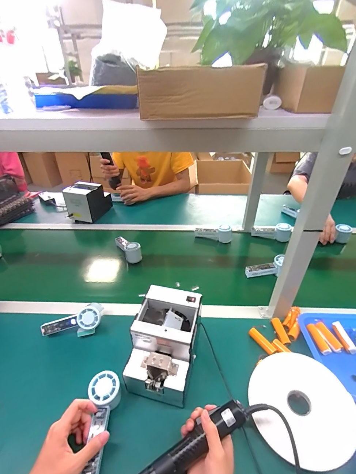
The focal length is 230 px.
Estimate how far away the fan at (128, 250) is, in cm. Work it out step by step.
Edges: (120, 236), (136, 263)
Actual span: about 12.0 cm
Span in pixels = sqrt((136 - 120)^2 + (263 - 236)^2) = 31 px
Distance = focal length * actual span / span in pixels = 230 * 12.0 / 31 = 89.0 cm
